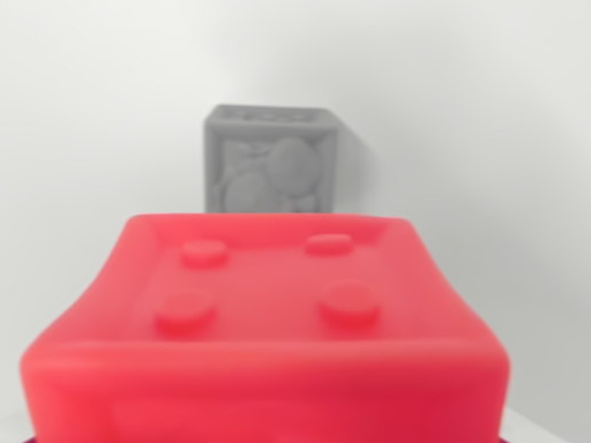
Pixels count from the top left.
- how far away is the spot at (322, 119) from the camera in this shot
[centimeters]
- It's 26.5 cm away.
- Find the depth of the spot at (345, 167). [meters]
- The camera is 0.290 m from the spot at (345, 167).
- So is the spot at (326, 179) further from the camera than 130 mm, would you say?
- yes
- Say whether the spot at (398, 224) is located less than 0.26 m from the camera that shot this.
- yes
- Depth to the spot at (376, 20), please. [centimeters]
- 27.0 cm, roughly.
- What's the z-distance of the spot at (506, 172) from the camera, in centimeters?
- 29.3 cm.
